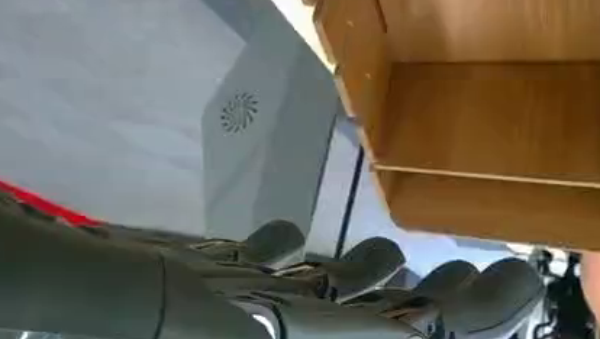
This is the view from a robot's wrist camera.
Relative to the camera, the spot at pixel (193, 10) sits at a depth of 206 cm.
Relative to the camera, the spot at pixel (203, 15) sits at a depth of 207 cm.
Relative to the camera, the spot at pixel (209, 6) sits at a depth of 200 cm.
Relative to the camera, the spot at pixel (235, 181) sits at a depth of 125 cm.
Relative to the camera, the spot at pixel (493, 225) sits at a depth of 25 cm.
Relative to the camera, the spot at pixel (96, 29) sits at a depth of 241 cm.
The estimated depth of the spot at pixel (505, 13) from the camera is 23 cm.
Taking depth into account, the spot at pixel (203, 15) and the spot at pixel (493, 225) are 194 cm apart.
